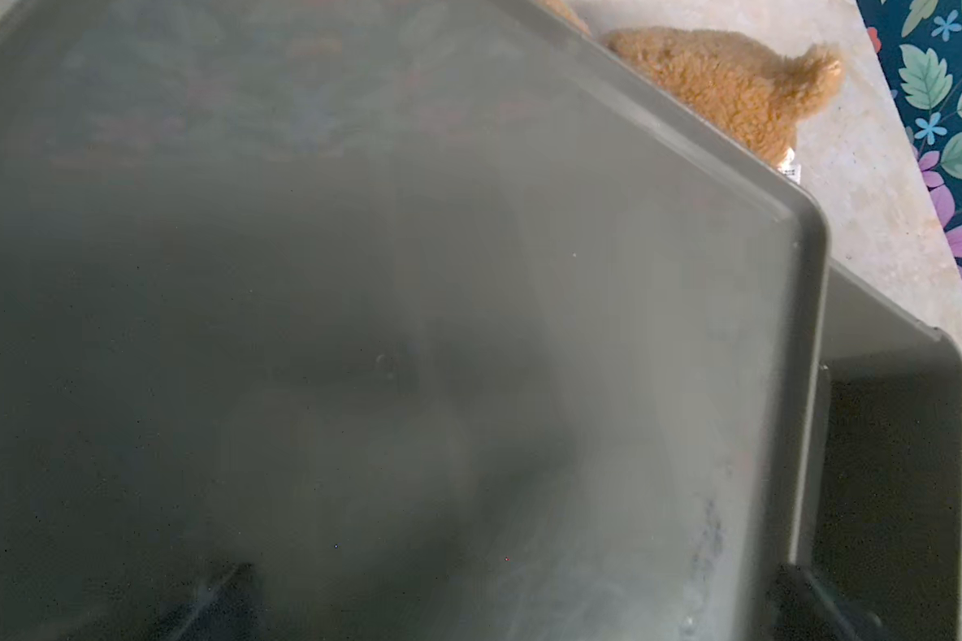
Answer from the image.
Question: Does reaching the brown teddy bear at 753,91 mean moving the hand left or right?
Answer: right

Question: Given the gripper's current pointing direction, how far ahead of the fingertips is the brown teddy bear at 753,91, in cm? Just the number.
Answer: 24.8

